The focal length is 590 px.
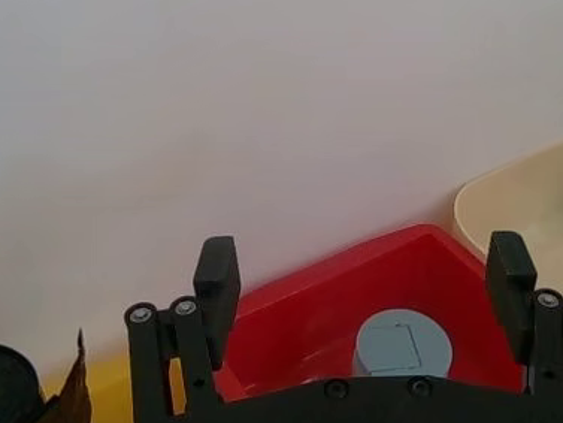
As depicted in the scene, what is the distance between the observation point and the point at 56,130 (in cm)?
25.2

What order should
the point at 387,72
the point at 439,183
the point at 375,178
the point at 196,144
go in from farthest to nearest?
the point at 439,183
the point at 375,178
the point at 387,72
the point at 196,144

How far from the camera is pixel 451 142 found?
388 millimetres

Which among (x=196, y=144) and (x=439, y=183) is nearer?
(x=196, y=144)

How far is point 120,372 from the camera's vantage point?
311mm

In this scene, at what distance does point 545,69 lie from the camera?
0.40 m

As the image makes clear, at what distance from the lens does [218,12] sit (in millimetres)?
258

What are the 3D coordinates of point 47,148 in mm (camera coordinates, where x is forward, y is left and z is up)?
(254, 96, 26)

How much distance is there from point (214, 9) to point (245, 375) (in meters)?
0.22

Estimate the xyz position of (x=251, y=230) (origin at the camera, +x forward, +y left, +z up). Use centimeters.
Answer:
(33.8, 1.6, -1.1)

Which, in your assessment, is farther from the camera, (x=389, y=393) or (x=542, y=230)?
(x=542, y=230)

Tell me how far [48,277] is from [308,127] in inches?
5.79

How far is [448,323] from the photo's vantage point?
392 millimetres

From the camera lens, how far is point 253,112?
0.968ft

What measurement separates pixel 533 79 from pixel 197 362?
35.3 centimetres

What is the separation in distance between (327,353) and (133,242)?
0.16m

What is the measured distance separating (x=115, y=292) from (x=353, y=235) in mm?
152

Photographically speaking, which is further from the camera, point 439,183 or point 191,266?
point 439,183

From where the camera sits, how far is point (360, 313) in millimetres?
395

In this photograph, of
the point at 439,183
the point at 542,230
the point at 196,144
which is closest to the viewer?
the point at 196,144

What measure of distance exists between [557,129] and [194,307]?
1.299ft

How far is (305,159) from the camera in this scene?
12.94 inches

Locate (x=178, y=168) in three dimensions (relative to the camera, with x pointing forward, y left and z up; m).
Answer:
(0.291, 0.049, 0.021)
